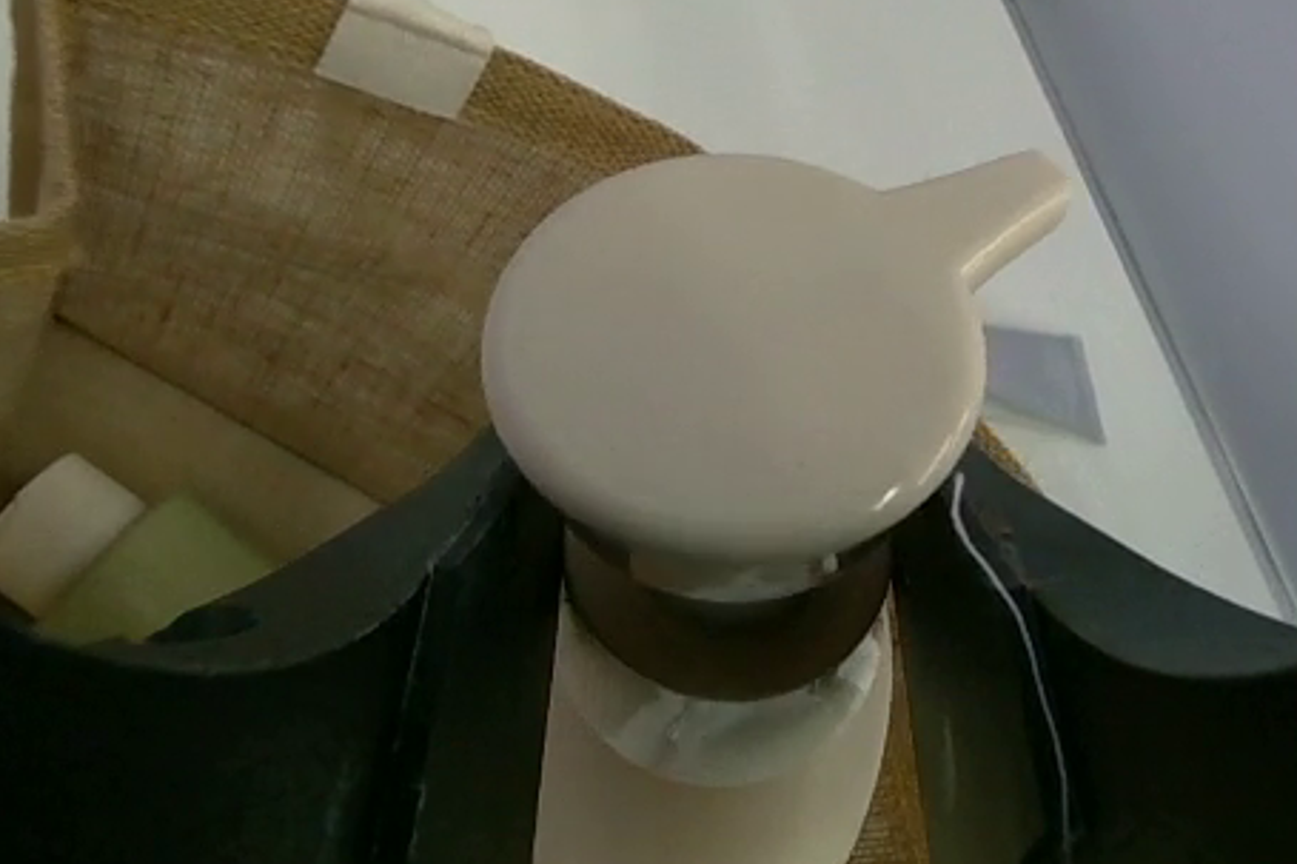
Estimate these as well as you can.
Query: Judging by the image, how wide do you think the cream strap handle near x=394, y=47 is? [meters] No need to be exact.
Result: Just about 0.04 m.
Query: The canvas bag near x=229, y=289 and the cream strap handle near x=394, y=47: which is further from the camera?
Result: The canvas bag is further.
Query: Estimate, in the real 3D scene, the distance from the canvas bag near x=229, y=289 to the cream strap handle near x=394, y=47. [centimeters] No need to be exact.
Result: They're about 16 cm apart.
